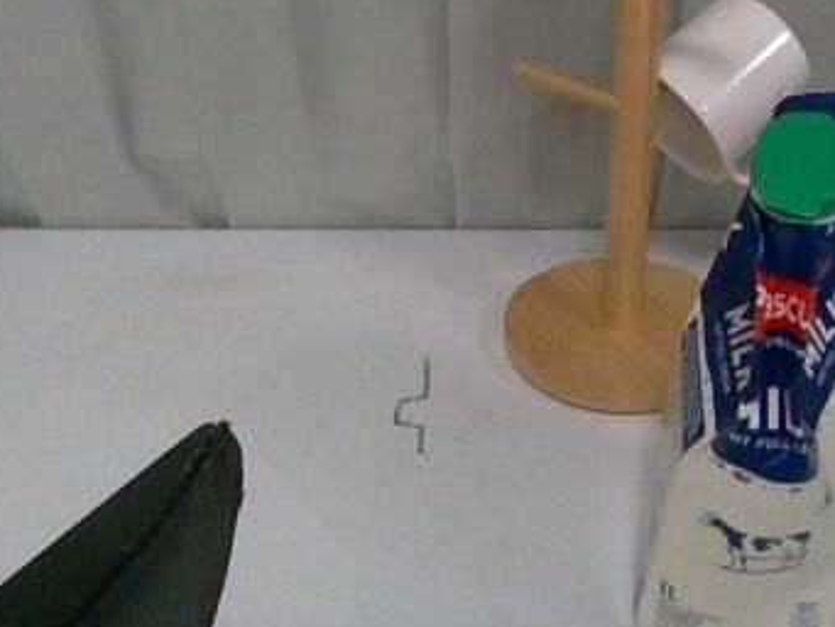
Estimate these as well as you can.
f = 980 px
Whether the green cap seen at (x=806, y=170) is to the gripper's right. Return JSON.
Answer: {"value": true}
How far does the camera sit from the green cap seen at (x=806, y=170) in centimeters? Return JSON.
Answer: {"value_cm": 27.5}
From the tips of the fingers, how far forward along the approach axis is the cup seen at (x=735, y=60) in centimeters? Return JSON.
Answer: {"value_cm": 35.7}
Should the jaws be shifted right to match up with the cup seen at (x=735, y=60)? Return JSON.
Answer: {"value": true}
